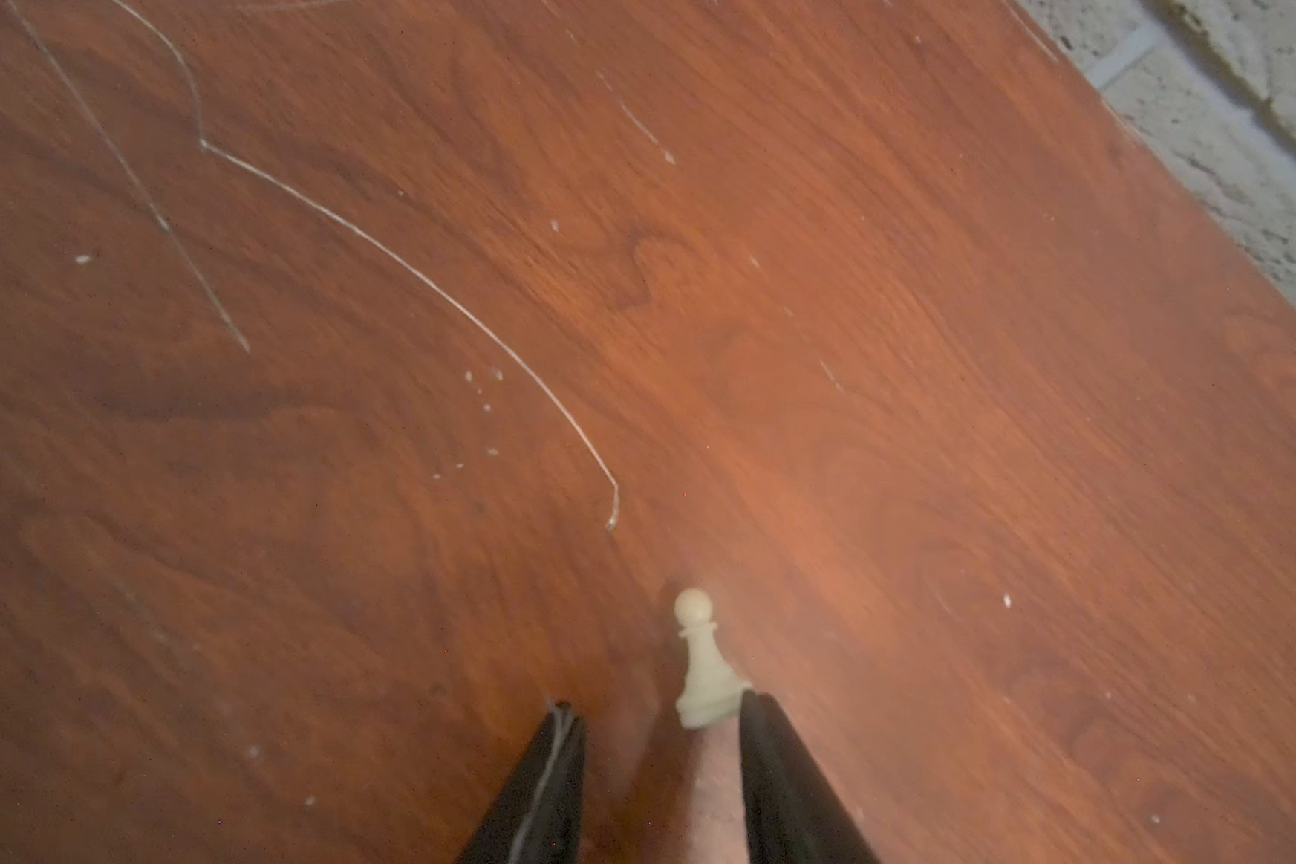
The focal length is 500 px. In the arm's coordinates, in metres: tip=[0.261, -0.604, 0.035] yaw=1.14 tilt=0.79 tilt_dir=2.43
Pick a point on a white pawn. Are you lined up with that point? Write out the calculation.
White pawn: at (702, 660)
Spot straight below the gripper: (656, 696)
Gap right in the image ≈ 0.009 m
Gap up in the image ≈ 0.007 m
Image right, in the arm's axes = (cos(yaw), sin(yaw)) = (cos(1.14), sin(1.14)) = (0.418, 0.909)
Image up, in the arm's axes = (-sin(yaw), cos(yaw)) = (-0.909, 0.418)
Move = gap right · image right + gap up · image up = 0.009 · (0.418, 0.909) + 0.007 · (-0.909, 0.418) = (-0.003, 0.011) m
Goal = tip + move = (0.261, -0.604) + (-0.003, 0.011) = (0.258, -0.593) m
Distance to move = √((-0.003)² + 0.011²) = 0.011 m
Lined up (within 0.02 m)? 0.011 < 0.02, so yes
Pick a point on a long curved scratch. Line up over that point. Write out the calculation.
Long curved scratch: at (428, 281)
Spot straight below the gripper: (656, 696)
Gap right in the image ≈ -0.054 m
Gap up in the image ≈ 0.081 m
Image right, in the arm's axes = (cos(yaw), sin(yaw)) = (cos(1.14), sin(1.14)) = (0.418, 0.909)
Image up, in the arm's axes = (-sin(yaw), cos(yaw)) = (-0.909, 0.418)
Move = gap right · image right + gap up · image up = -0.054 · (0.418, 0.909) + 0.081 · (-0.909, 0.418) = (-0.096, -0.015) m
Goal = tip + move = (0.261, -0.604) + (-0.096, -0.015) = (0.165, -0.619) m
Distance to move = √((-0.096)² + (-0.015)²) = 0.097 m
Lined up to begin with (within 0.02 m)? 0.097 ≥ 0.02, so no
